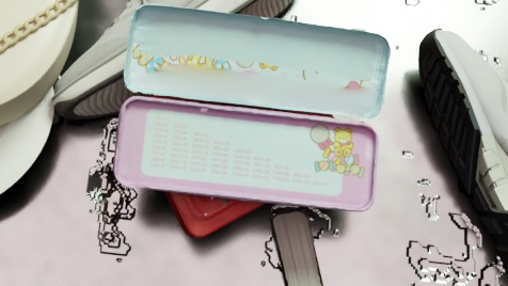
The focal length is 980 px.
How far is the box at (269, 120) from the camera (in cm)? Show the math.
Opposite edges: (123, 78), (381, 108)
Physical size ≈ 20.7 cm
Size in the image = √((381 - 123)² + (108 - 78)²) = 260 px
Depth = focal length × physical size / size in the image = 980 × 20.7 / 260 = 78.0 cm
